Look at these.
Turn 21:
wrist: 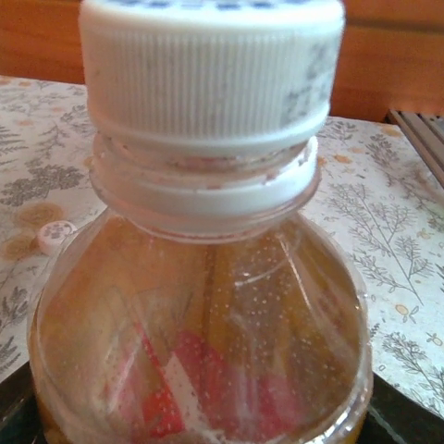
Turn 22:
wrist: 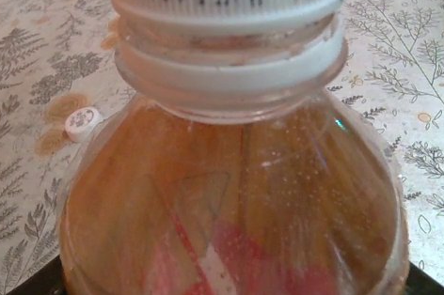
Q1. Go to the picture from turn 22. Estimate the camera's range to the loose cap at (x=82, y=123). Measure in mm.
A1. 292

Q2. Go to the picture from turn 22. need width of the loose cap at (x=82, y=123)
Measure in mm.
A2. 31

